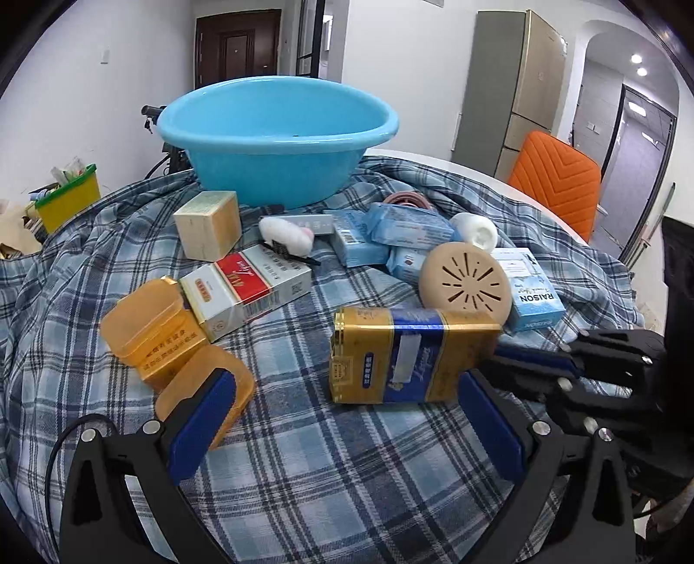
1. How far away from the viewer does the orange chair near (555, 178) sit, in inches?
26.8 inches
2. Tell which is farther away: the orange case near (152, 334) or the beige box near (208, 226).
The beige box
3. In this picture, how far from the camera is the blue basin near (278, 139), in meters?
0.184 meters
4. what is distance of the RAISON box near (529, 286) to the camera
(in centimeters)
19.7 centimeters
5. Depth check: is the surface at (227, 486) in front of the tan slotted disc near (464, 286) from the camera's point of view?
Yes
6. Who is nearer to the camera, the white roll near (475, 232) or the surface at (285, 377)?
The surface at (285, 377)
